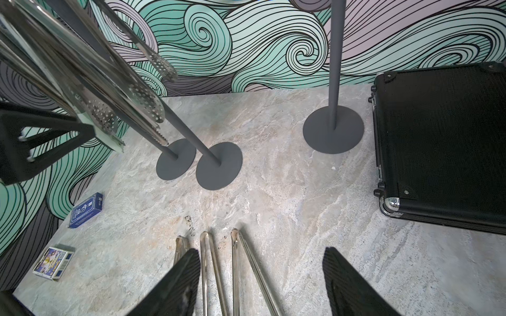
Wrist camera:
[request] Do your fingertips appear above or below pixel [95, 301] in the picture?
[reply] above
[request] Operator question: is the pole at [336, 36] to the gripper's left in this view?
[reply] nope
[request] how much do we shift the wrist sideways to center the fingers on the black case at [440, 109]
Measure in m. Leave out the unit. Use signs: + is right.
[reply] 0.344
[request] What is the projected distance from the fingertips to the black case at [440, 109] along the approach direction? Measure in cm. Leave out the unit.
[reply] 28.0
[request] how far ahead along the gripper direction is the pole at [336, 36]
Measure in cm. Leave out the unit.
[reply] 26.3
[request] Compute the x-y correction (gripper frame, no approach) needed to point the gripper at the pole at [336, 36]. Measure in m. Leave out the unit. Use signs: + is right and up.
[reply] 0.119, 0.120
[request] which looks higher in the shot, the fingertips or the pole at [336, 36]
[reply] the pole at [336, 36]
